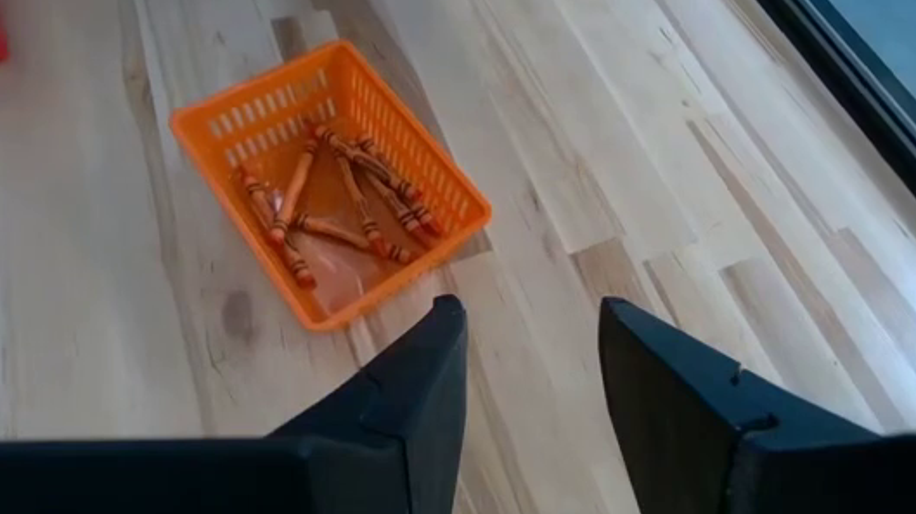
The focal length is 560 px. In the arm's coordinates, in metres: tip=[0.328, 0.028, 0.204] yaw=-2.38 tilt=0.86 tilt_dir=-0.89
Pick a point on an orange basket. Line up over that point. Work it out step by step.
Orange basket: pixel (245, 128)
Where the gripper would land: (473, 453)
Gap right in the picture ~ -0.142 m
Gap up in the picture ~ 0.176 m
Picture right, in the arm's axes = (cos(yaw), sin(yaw)) = (cos(-2.38), sin(-2.38)) = (-0.724, -0.690)
Picture up, in the arm's axes = (-sin(yaw), cos(yaw)) = (0.690, -0.724)
Move = gap right * picture right + gap up * picture up = -0.142 * (-0.724, -0.690) + 0.176 * (0.690, -0.724) = (0.224, -0.029) m
Goal = tip + move = (0.328, 0.028) + (0.224, -0.029) = (0.552, -0.001) m
Distance to move = sqrt(0.224**2 + (-0.029)**2) = 0.226 m
Lined up to begin with (within 0.02 m)? 0.226 >= 0.02, so no
